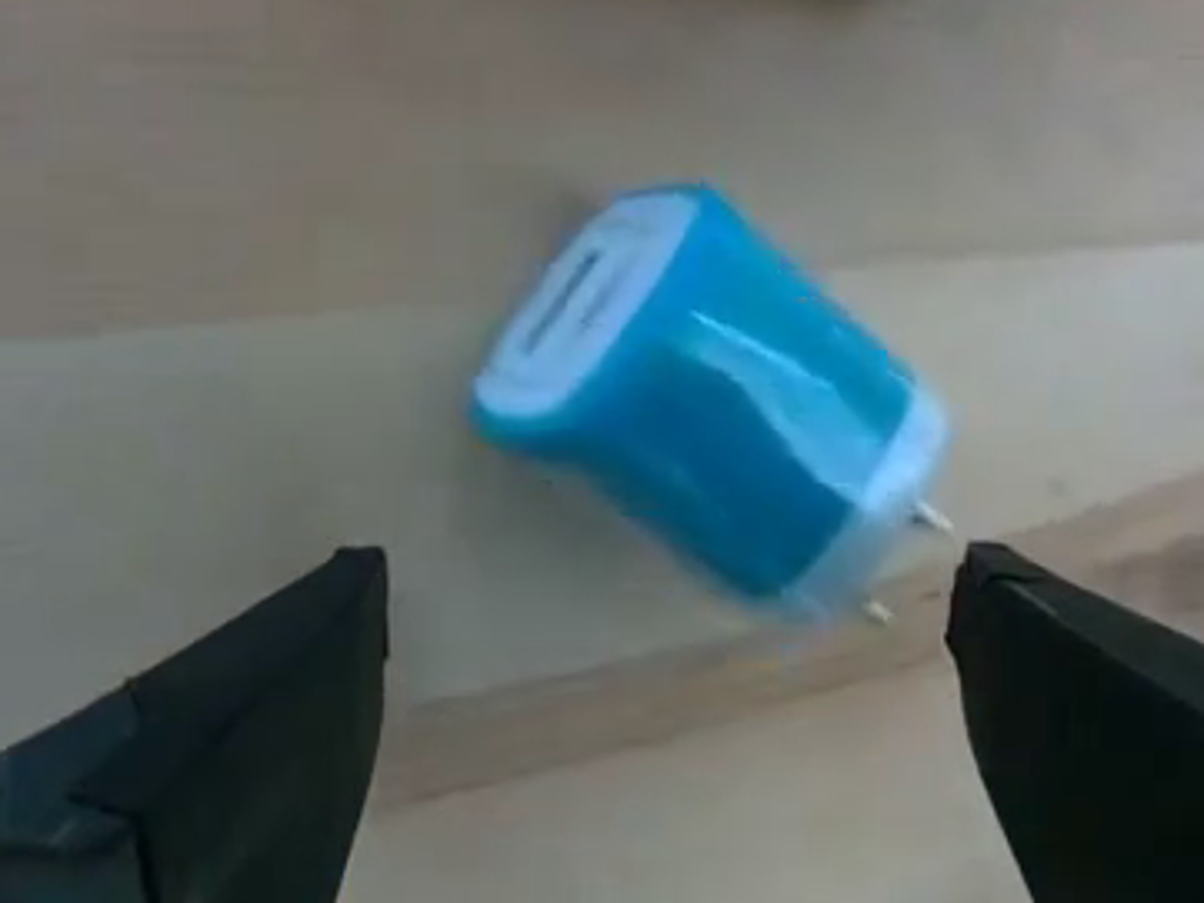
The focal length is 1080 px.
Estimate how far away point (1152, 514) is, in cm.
15.2
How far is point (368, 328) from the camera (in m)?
0.107
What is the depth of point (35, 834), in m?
0.055
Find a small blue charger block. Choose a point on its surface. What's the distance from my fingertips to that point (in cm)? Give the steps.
Where the fingertips would meet: pixel (676, 589), depth ≈ 11.0 cm
Small blue charger block: pixel (688, 378), depth ≈ 9.2 cm
Ahead = object depth − fingertip depth = 9.2 − 11.0 = -1.8 cm
Right of the fingertips ≈ -0.1 cm
Down from the fingertips ≈ -2.1 cm
Distance = √(ahead² + right² + down²) = √((-1.8)² + (-0.1)² + (-2.1)²) = 2.8 cm
